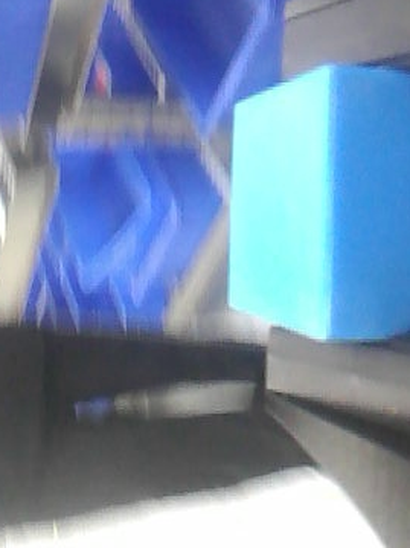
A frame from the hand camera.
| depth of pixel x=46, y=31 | 123.9 cm |
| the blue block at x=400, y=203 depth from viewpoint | 9.7 cm |
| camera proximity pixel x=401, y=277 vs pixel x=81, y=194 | Pixel x=401, y=277 |
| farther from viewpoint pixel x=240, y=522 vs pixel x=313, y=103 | Pixel x=240, y=522 |
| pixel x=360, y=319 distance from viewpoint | 9.5 cm |
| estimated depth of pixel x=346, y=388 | 10.1 cm |
